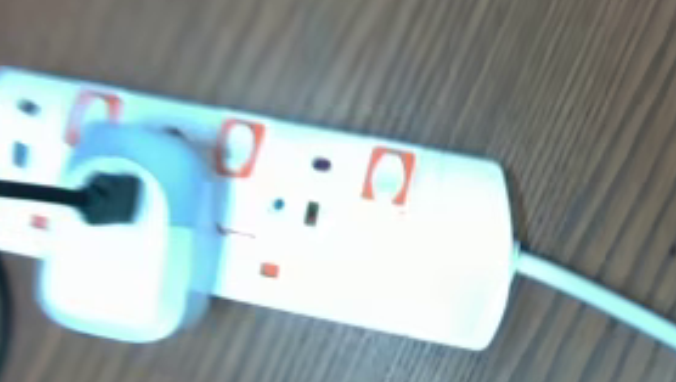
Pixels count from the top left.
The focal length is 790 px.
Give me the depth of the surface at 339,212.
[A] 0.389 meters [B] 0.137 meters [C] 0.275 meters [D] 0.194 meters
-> C
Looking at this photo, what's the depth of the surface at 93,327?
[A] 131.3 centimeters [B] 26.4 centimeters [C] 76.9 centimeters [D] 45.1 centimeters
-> B
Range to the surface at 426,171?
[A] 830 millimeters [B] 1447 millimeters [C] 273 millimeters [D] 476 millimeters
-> C
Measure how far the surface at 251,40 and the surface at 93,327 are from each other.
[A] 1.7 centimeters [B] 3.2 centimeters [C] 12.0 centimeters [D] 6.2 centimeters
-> C
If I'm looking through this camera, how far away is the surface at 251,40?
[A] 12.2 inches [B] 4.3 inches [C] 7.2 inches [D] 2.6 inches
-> A
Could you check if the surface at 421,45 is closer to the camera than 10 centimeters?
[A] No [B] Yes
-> A
